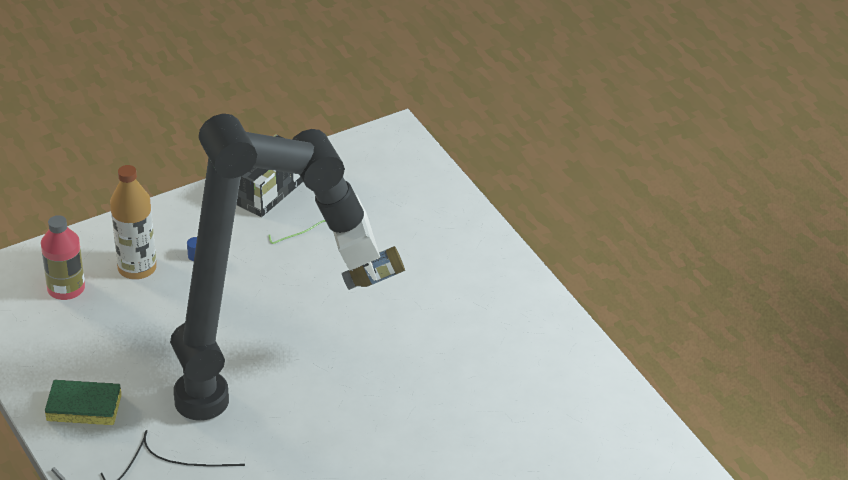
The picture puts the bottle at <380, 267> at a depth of three hundred ninety centimetres.
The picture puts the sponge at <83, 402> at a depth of three hundred ninety-two centimetres.
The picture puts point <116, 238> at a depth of four hundred thirteen centimetres.
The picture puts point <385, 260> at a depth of three hundred ninety centimetres.
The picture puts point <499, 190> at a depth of five hundred sixty-six centimetres.
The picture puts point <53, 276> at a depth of four hundred eleven centimetres.
